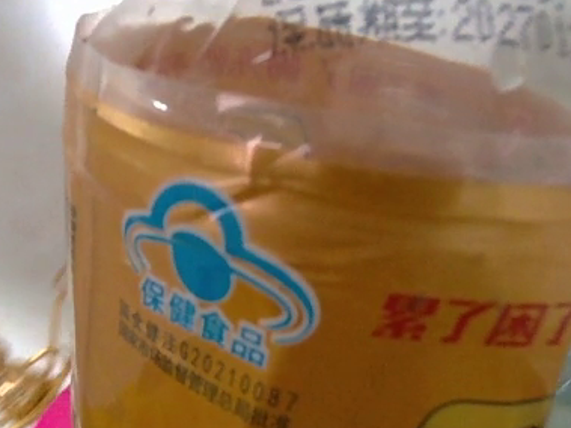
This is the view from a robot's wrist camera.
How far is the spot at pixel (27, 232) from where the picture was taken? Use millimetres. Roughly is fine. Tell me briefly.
Estimated at 457 mm.
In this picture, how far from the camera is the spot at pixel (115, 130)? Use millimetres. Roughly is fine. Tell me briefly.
I'd say 61 mm.
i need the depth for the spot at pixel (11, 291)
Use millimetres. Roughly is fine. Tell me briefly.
It's about 502 mm away.
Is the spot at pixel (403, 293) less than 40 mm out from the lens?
nope
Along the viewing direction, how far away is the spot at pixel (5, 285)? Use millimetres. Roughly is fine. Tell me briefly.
Depth: 498 mm.
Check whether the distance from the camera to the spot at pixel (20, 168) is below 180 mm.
nope
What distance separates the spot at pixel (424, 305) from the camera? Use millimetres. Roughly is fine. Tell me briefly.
It's roughly 55 mm from the lens.
